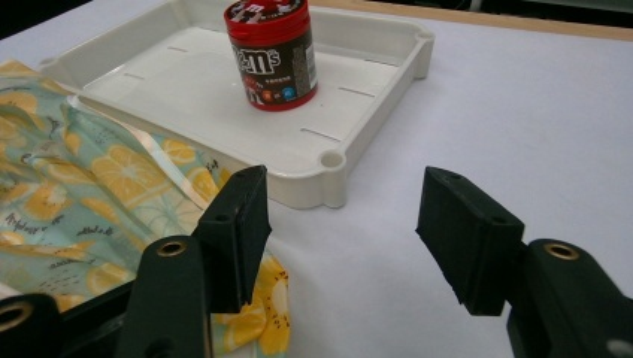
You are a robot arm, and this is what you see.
> Which object has the greater depth, pixel (530, 76) or pixel (376, 225)?
[1] pixel (530, 76)
[2] pixel (376, 225)
[1] pixel (530, 76)
> Is pixel (408, 32) in excess of 0.6 m from the lens?
[1] Yes
[2] No
[2] No
> As seen in the photo, which lies farther from the camera: pixel (560, 27) or pixel (336, 217)?
[1] pixel (560, 27)
[2] pixel (336, 217)
[1] pixel (560, 27)
